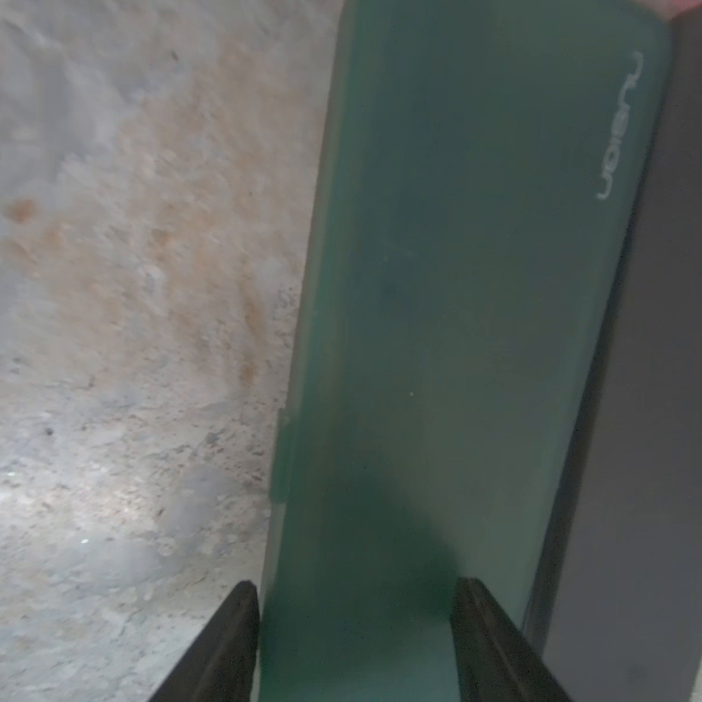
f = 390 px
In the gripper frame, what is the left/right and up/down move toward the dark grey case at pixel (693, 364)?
10.0 cm to the right, then 3.6 cm up
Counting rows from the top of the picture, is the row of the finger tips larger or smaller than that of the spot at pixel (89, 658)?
smaller
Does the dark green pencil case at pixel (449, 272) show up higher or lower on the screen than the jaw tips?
higher
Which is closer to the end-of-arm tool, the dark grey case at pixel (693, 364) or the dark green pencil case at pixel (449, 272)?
the dark green pencil case
